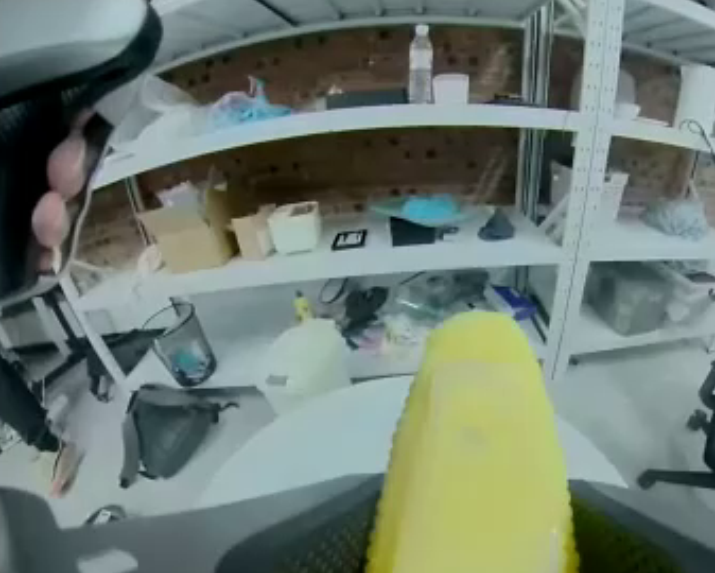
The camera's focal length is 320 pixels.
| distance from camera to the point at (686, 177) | 1078 millimeters |
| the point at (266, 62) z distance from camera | 1353 millimeters |
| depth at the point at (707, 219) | 1149 millimeters |
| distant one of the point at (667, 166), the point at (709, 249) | the point at (667, 166) |
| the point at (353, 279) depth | 1620 millimeters |
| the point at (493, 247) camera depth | 953 millimeters |
